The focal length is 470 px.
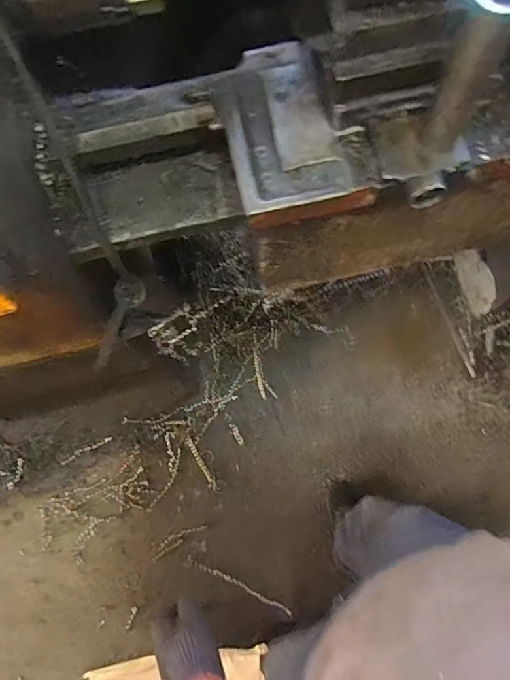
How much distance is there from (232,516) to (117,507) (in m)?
0.332

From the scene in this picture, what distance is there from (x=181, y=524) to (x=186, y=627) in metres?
0.749

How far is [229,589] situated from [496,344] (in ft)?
3.401

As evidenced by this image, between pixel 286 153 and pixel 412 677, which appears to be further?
pixel 286 153

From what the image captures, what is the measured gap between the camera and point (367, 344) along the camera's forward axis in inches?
56.64

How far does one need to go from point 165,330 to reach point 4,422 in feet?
2.370

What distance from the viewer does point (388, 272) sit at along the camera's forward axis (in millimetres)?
1392

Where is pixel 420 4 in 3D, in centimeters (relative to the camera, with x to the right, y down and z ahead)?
(15.6, -31.5, 46.9)

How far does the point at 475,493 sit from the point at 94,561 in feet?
3.565

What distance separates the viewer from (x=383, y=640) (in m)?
0.324

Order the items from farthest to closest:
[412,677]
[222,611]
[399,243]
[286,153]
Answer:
[222,611] → [399,243] → [286,153] → [412,677]

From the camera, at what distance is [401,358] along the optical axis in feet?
4.623

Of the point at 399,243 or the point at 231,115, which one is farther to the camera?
the point at 399,243

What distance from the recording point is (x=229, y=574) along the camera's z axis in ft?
3.996

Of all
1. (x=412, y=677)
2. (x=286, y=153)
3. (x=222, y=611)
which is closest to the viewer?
(x=412, y=677)

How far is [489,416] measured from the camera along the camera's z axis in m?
1.336

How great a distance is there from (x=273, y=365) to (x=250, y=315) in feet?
0.533

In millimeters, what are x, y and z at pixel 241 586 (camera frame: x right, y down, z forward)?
(-36, 669, 1207)

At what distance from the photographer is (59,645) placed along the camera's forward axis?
1195 mm

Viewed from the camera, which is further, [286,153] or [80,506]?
[80,506]

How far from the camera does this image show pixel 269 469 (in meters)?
1.314

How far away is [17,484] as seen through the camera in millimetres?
1321

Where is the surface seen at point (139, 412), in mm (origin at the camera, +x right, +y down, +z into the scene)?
(-336, 216, 1351)
